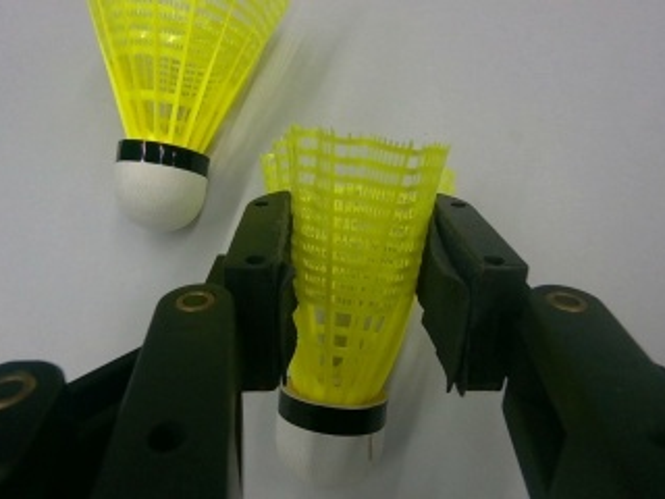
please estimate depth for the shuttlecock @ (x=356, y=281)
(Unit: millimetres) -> 96 millimetres
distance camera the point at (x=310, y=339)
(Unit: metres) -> 0.097 metres
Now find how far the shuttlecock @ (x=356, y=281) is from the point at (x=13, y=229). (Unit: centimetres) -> 12.8 centimetres
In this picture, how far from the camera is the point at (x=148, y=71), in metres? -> 0.120 metres
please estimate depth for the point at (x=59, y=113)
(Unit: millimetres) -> 165 millimetres
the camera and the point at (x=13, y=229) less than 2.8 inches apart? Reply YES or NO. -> NO
